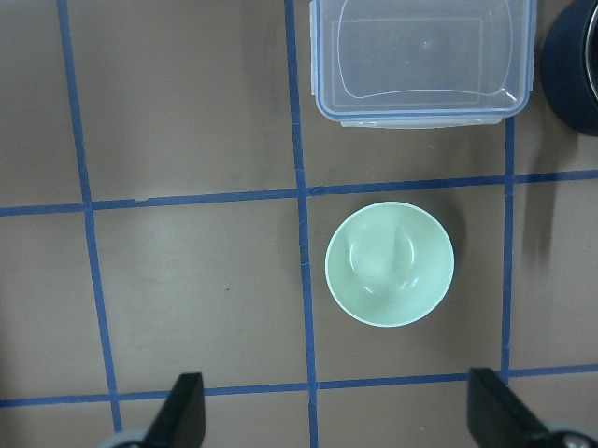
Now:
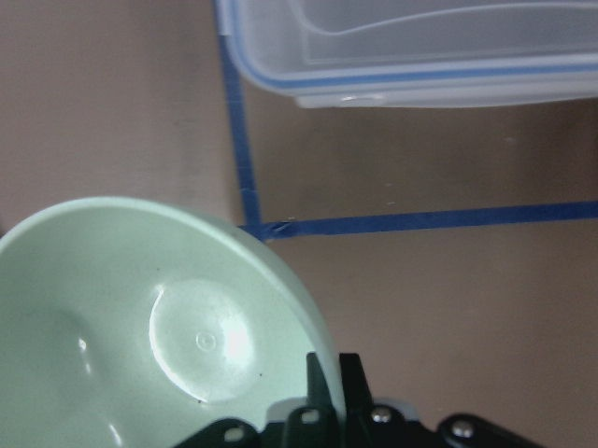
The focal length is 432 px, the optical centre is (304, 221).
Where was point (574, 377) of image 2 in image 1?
[464, 270]
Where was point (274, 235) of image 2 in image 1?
[312, 194]
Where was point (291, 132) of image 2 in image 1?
[323, 139]
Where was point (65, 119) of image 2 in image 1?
[202, 128]
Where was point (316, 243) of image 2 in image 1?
[334, 197]
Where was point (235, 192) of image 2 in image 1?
[293, 170]
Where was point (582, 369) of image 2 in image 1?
[468, 265]
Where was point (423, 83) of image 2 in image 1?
[392, 118]
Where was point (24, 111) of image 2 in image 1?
[179, 123]
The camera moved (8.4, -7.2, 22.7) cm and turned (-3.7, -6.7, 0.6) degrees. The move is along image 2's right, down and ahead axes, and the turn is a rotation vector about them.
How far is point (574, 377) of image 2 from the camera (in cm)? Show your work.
In image 1: (464, 270)
Lens distortion: small
Corrected for the turn = (464, 270) rotated by (3.7, 6.7, -0.6) degrees = (524, 242)
Disparity in y = 242 - 377 = -135 px
Pixels from centre = 242 - 221 = 21 px
Depth = (focal length · move down - pixels from centre · move ahead) / disparity = (432 · (-7.2) - 21 · 22.7) / (-135) = (-3110.4 - 476.7) / (-135) = -3587.1 / (-135) = 26.6 cm
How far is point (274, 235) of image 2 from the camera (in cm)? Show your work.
In image 1: (312, 194)
Lens distortion: small
Corrected for the turn = (312, 194) rotated by (3.7, 6.7, -0.6) degrees = (363, 165)
Disparity in x = 363 - 274 = 89 px
Pixels from centre = 363 - 304 = 59 px
Depth = (focal length · move right - pixels from centre · move ahead) / disparity = (432 · 8.4 - 59 · 22.7) / 89 = (3628.8 - 1339.3) / 89 = 2289.5 / 89 = 25.7 cm
